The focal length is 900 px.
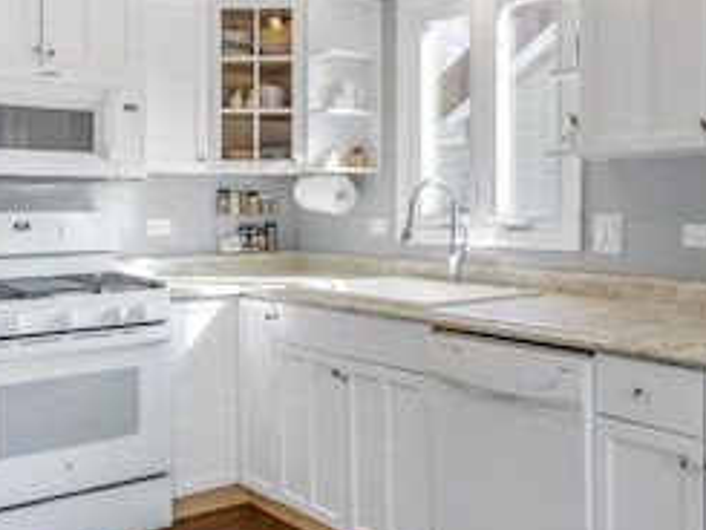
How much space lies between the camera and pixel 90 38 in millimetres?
3851

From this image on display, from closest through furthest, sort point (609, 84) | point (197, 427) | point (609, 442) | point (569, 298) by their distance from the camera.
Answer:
point (609, 442), point (609, 84), point (569, 298), point (197, 427)

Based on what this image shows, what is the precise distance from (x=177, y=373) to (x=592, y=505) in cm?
197

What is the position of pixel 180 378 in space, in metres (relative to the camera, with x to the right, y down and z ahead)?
(-0.68, 0.46, 3.69)

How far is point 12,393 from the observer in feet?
10.6

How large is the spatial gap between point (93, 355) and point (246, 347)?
24.4 inches

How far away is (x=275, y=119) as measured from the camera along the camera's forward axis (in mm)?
4219

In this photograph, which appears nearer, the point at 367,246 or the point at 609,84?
the point at 609,84

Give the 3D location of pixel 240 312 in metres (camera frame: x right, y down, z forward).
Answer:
(-0.45, 0.20, 3.77)

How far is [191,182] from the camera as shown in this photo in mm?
4373

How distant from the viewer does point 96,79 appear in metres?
3.71

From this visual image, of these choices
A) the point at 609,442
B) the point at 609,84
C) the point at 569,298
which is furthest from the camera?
the point at 569,298

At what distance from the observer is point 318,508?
3.30 metres

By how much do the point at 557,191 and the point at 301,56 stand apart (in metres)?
1.46

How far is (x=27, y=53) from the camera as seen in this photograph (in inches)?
146

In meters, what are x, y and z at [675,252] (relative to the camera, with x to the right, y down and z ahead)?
(1.02, -0.04, 2.77)

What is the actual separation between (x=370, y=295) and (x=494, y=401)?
2.59 ft

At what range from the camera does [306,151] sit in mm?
4148

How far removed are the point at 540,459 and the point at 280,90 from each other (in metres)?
2.43

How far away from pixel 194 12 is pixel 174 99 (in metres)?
0.41

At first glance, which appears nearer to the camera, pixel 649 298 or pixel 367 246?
pixel 649 298

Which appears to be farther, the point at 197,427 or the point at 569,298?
the point at 197,427

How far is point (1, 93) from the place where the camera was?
11.6 feet
